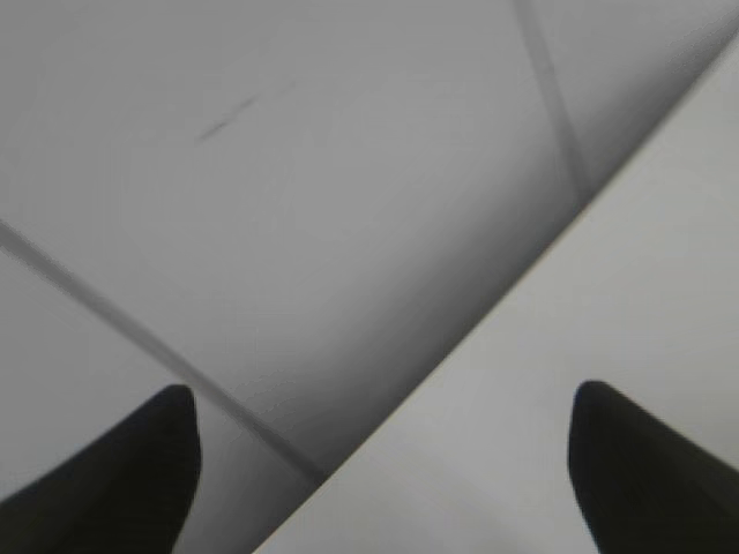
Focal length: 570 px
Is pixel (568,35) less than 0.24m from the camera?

No

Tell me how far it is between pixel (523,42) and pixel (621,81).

~0.113m

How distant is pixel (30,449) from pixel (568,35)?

~0.455m

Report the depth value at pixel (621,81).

~0.468m

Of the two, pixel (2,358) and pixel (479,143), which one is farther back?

Pixel (479,143)

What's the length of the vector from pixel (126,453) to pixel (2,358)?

~0.289m

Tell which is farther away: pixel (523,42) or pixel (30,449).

Pixel (523,42)

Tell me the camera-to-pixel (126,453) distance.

~0.086m

